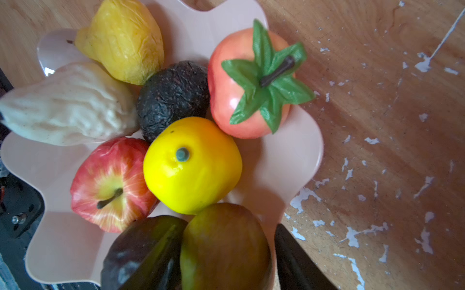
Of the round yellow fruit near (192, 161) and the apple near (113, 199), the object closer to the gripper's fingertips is the round yellow fruit.
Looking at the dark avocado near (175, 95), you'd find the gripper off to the right in this shot.
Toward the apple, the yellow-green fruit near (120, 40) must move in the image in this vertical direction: down.
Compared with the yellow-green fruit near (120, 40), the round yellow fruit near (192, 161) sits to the right in the photo.
